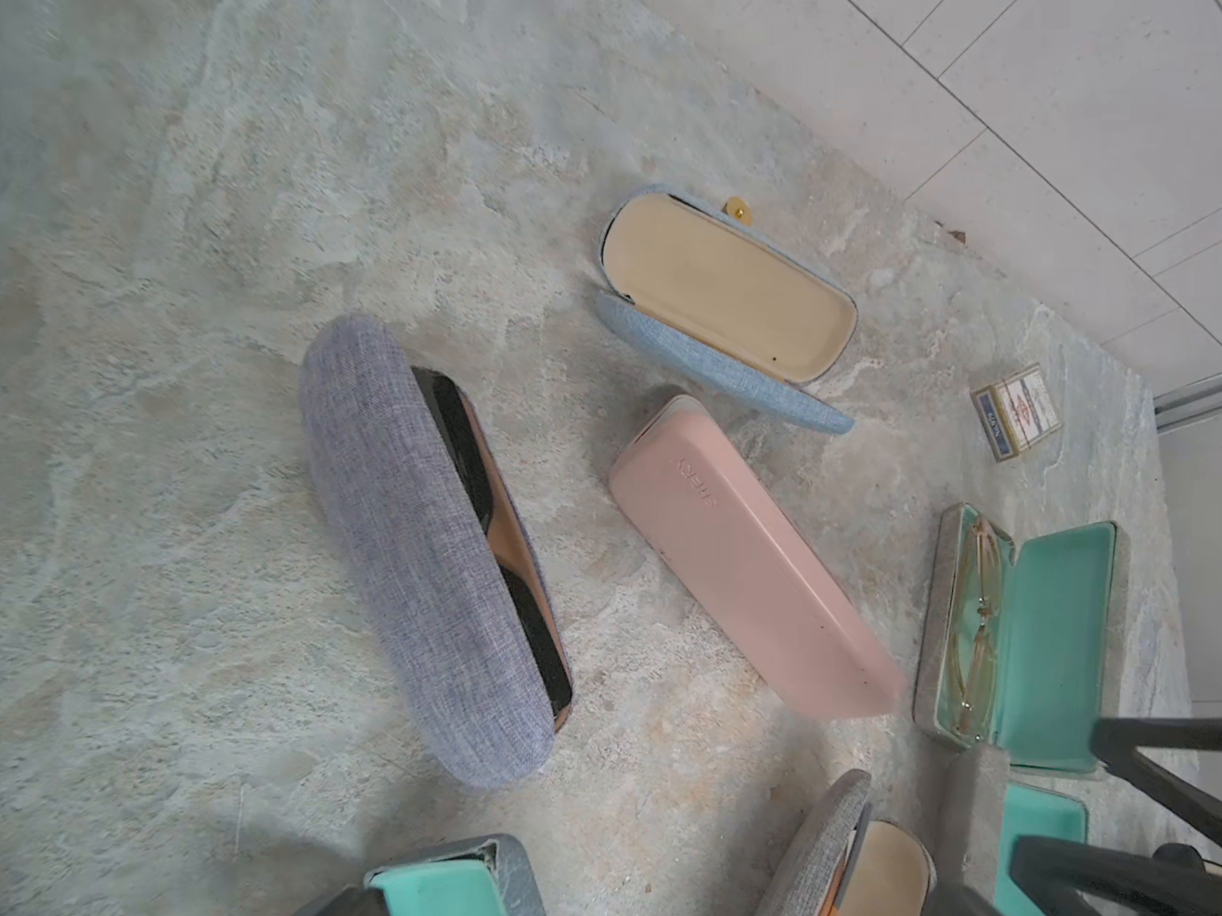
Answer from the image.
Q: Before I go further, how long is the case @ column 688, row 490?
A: 17 centimetres
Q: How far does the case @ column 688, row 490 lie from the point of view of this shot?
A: 28 centimetres
